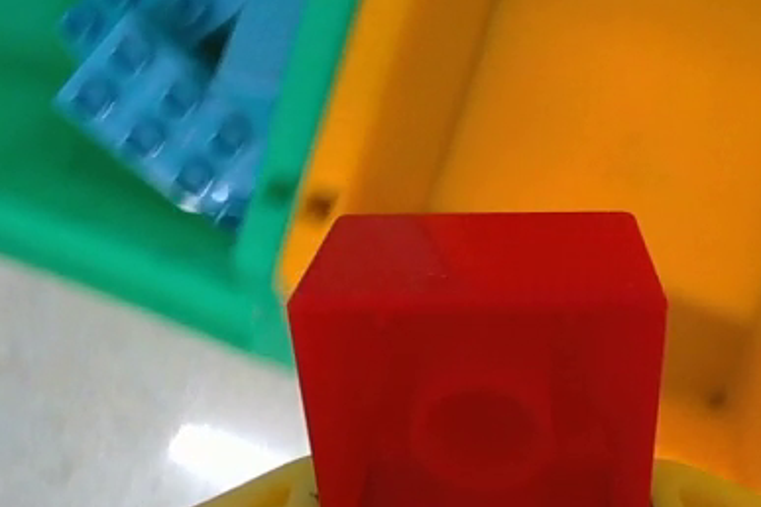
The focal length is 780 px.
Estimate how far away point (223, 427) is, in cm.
25.1
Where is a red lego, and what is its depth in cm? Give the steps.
Pixel: (480, 350)
Endpoints: (313, 449), (651, 449)
Apparent span = 651 - 313 = 338 px
Actual span: about 2.8 cm
Depth = focal length * actual span / apparent span = 780 * 2.8 / 338 = 6.5 cm
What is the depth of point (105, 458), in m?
0.260
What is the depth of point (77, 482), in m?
0.262
